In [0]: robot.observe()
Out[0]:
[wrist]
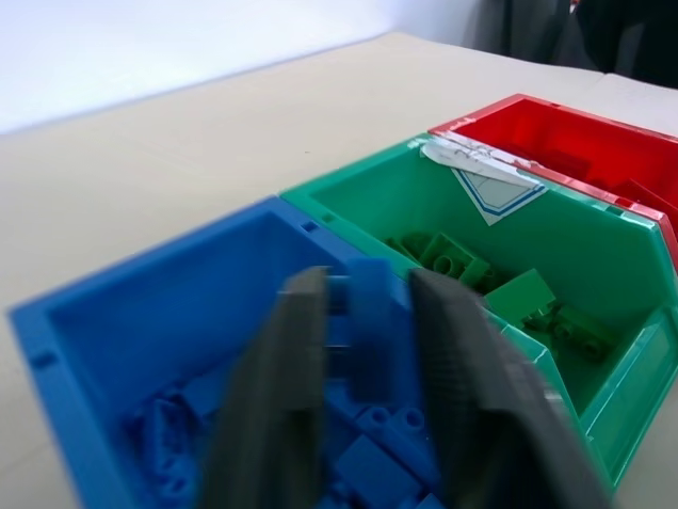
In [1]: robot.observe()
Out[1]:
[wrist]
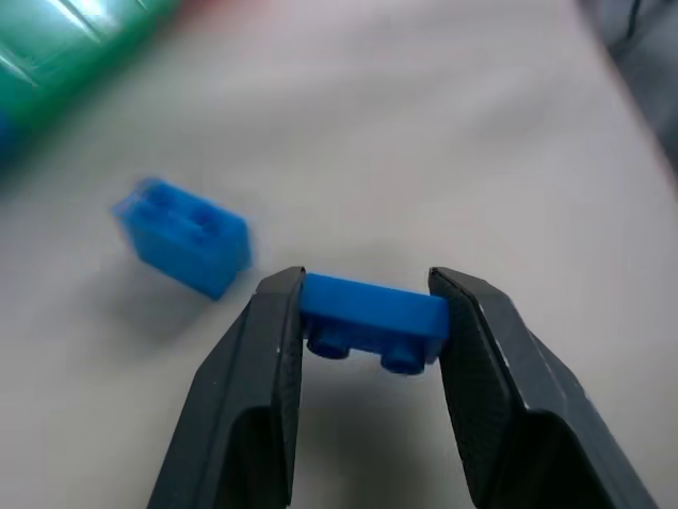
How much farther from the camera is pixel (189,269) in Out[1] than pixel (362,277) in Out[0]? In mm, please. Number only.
20
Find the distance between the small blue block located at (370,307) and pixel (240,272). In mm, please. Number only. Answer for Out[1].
50
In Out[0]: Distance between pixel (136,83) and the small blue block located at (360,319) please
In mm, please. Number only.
517
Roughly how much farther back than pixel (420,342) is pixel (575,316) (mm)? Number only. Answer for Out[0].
153
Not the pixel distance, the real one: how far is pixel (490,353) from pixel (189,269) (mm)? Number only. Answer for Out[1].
83
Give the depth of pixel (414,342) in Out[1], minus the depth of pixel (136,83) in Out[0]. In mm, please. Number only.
-407
